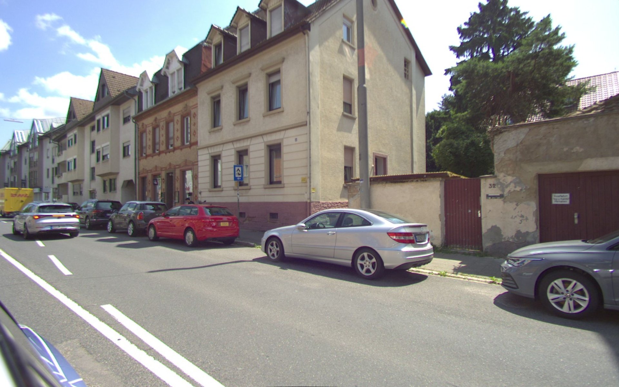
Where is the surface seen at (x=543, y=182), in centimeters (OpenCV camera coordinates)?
(580, -23, 782)

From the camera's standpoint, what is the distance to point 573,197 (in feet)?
24.4

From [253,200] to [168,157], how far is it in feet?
30.4

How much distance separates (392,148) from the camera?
18.3 metres

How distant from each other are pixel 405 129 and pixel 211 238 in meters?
13.9

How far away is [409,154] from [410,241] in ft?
48.7

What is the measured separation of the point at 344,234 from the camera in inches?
269

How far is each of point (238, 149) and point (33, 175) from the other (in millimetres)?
50709

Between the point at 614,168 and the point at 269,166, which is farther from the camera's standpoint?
the point at 269,166

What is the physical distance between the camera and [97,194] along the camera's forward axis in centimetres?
3192

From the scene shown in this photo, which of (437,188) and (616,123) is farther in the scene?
(437,188)

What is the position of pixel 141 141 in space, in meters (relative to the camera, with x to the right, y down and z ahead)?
(-12.54, -3.80, 24.72)

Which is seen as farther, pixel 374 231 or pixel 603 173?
pixel 603 173

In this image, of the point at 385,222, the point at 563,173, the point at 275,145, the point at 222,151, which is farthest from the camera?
the point at 222,151

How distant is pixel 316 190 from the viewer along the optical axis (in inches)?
516

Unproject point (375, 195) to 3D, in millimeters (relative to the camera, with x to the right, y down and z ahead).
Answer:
(2355, 100, 10763)

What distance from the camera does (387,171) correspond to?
17754 millimetres

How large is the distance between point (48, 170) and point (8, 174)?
78.8 ft

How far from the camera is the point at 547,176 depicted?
306 inches

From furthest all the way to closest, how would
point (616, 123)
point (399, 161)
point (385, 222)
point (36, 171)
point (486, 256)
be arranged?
point (36, 171), point (399, 161), point (486, 256), point (616, 123), point (385, 222)

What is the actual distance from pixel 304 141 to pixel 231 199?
5557mm

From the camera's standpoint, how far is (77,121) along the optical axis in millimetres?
35192

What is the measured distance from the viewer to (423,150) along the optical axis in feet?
72.3
